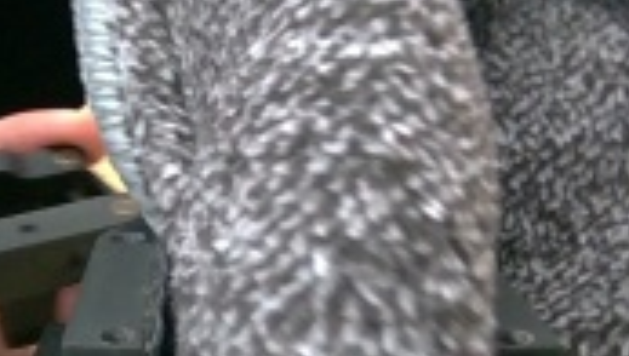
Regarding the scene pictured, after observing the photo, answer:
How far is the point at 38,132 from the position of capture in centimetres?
19.6

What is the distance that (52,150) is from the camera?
0.637ft

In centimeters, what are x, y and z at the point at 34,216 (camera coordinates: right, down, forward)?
(-6.6, 0.9, 17.9)

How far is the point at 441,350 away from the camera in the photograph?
0.211 feet

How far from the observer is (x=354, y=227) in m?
0.067

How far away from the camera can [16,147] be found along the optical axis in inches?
7.66

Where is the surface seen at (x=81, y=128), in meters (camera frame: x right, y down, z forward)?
(-0.060, -0.013, 0.198)

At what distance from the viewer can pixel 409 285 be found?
6.6 centimetres

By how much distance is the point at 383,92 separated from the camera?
0.244 feet

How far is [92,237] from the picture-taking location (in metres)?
0.179

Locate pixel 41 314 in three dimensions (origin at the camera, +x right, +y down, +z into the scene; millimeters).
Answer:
(-70, 35, 193)

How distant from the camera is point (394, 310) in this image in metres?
0.064
